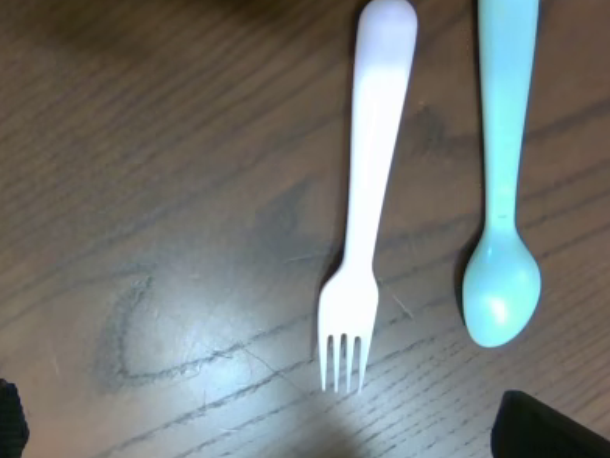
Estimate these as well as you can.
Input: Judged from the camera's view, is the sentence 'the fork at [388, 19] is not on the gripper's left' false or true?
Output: true
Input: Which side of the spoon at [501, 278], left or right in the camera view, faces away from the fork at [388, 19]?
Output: right
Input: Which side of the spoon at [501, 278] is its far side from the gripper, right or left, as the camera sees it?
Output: right
